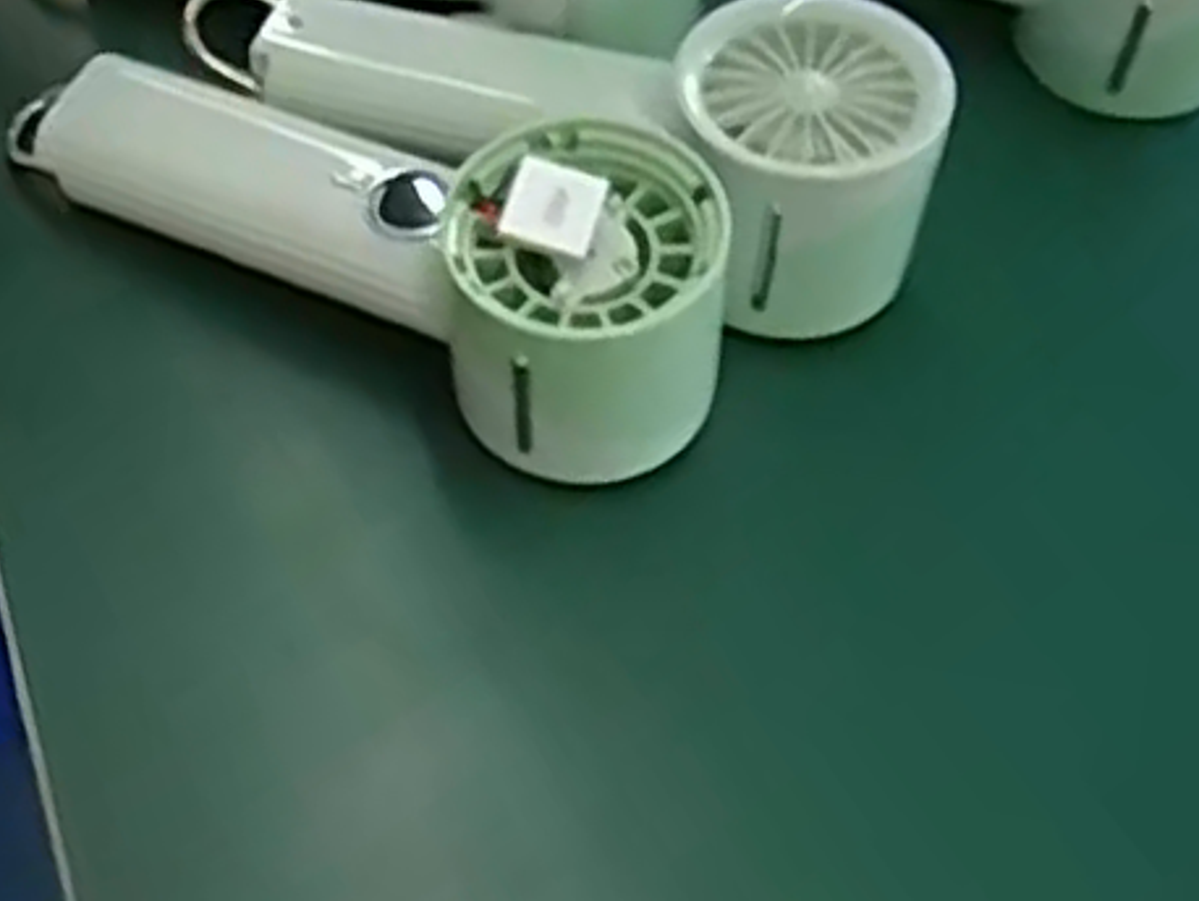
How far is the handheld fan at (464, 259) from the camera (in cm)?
38.0
